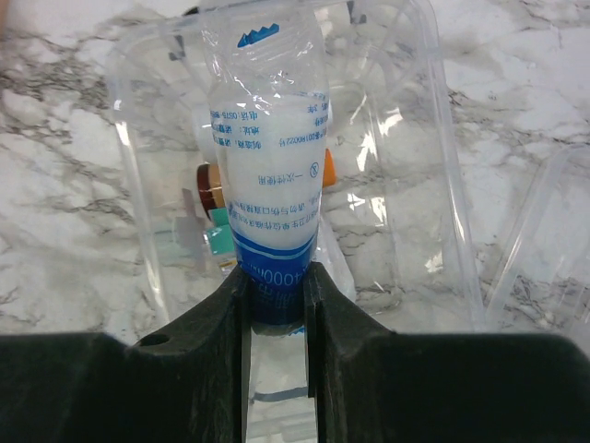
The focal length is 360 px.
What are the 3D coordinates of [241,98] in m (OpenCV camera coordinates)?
(-0.015, -0.033, 0.097)

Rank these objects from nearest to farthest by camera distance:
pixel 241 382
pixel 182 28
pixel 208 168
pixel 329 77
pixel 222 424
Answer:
pixel 222 424, pixel 241 382, pixel 182 28, pixel 208 168, pixel 329 77

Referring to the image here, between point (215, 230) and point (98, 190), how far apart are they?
123mm

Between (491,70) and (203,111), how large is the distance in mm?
234

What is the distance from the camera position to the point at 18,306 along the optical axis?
0.31 meters

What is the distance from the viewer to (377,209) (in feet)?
0.99

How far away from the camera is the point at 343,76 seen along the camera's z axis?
295mm

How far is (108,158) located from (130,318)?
136 mm

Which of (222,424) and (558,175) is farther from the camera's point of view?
(558,175)

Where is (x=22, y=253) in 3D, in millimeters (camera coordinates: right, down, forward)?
(-233, 26, 305)

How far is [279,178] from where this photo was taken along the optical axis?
0.10 m

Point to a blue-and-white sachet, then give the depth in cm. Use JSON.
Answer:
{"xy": [270, 175], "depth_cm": 10.3}

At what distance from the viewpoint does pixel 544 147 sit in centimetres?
29.7

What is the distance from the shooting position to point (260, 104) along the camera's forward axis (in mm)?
96

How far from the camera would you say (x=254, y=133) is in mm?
98

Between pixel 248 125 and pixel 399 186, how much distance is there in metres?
0.22

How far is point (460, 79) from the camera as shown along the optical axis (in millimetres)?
295

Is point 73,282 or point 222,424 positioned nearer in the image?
point 222,424
